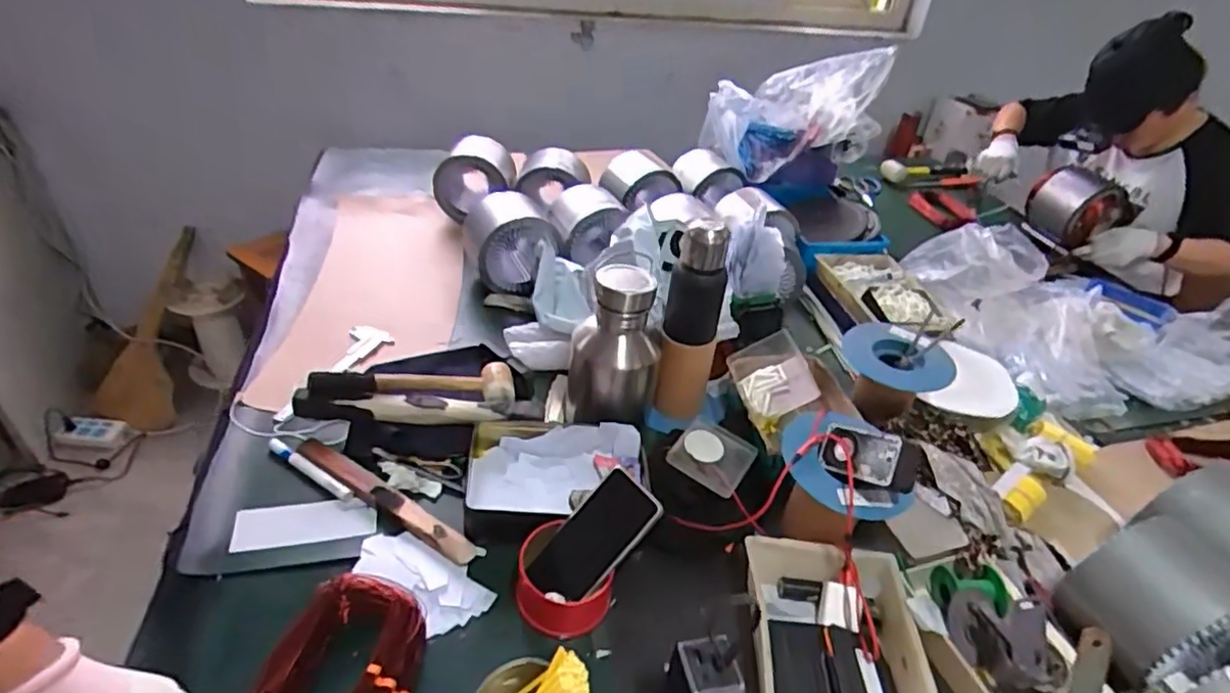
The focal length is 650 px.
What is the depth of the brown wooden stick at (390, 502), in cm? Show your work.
Edge pixels: (301, 442), (474, 559)
Actual size parallel to the image plane ~ 25.3 cm
Size in the image = sqrt((474 - 301)**2 + (559 - 442)**2) = 209 px
Distance = focal length * actual size / size in the image = 650 * 25.3 / 209 = 78.7 cm
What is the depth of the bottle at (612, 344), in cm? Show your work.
Edge pixels: (623, 263), (604, 422)
Actual size parallel to the image plane ~ 21.4 cm
Size in the image = sqrt((623 - 604)**2 + (422 - 263)**2) = 160 px
Distance = focal length * actual size / size in the image = 650 * 21.4 / 160 = 86.9 cm
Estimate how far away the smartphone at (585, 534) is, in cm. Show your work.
Edge pixels: (644, 488), (544, 594)
Actual size parallel to the image plane ~ 15.5 cm
Size in the image = sqrt((644 - 544)**2 + (594 - 488)**2) = 146 px
Distance = focal length * actual size / size in the image = 650 * 15.5 / 146 = 69.0 cm
